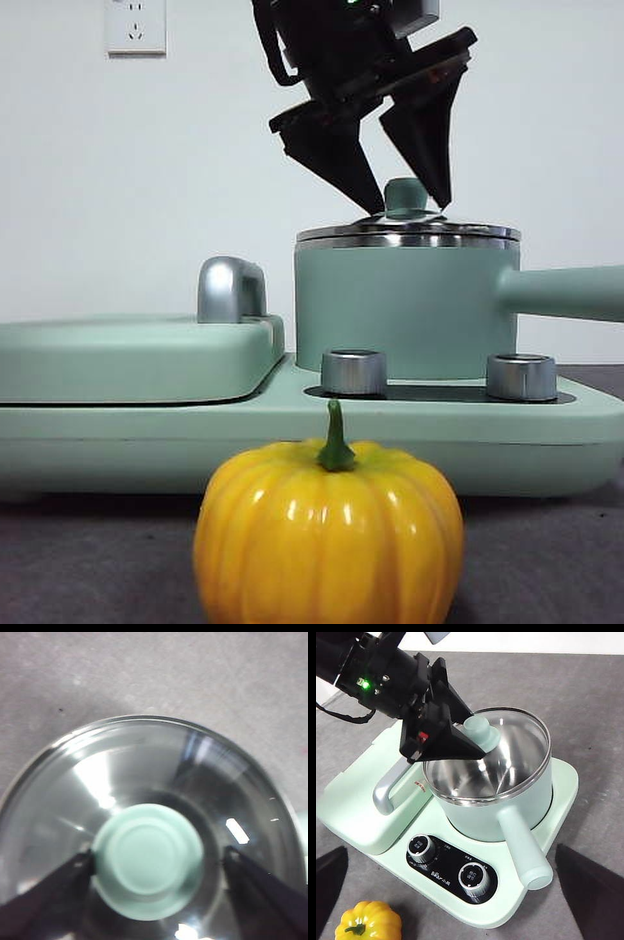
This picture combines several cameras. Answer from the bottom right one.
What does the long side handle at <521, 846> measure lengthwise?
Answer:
87 mm
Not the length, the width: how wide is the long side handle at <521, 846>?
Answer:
29 mm
